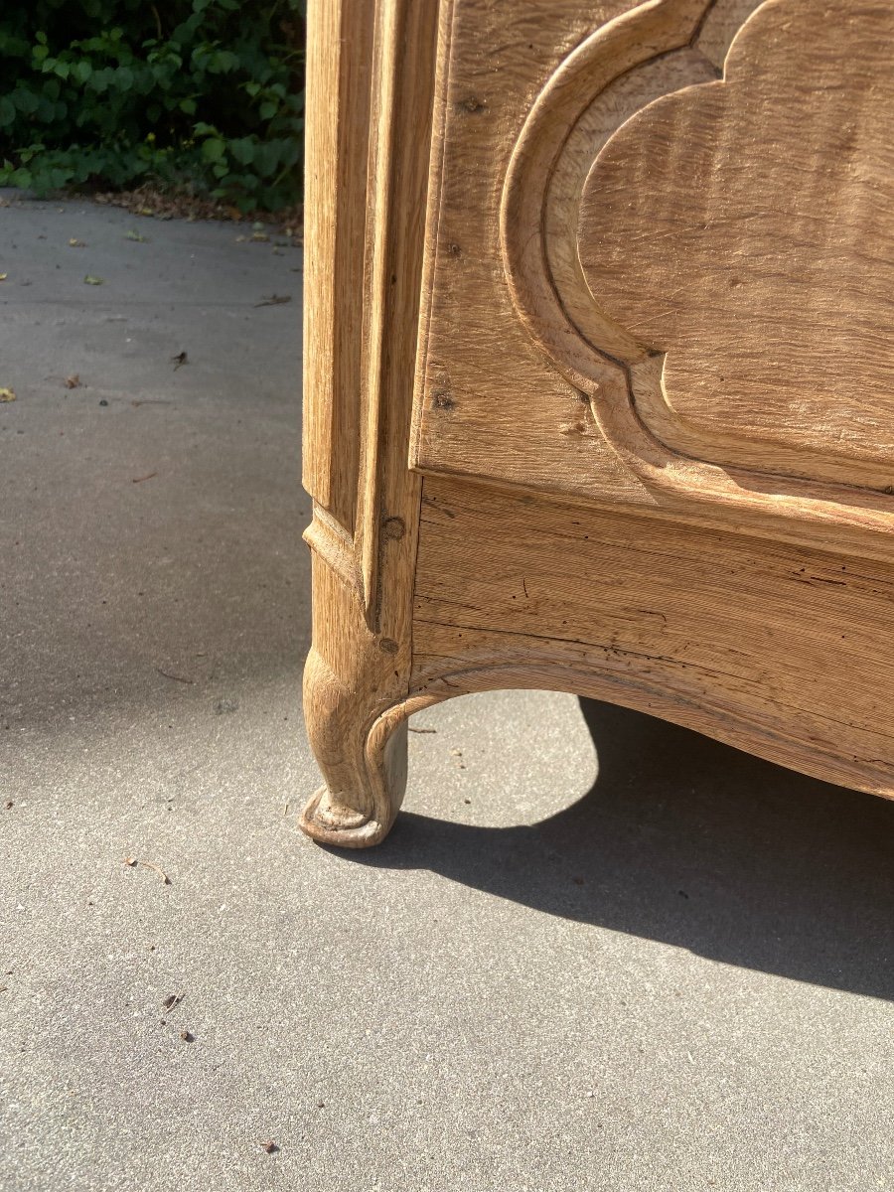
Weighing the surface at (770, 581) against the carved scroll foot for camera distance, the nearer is the surface at (770, 581).
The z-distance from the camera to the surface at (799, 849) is 42.7 inches.
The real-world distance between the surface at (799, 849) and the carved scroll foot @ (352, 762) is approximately 13.0 inches.
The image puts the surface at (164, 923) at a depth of 37.7 inches.
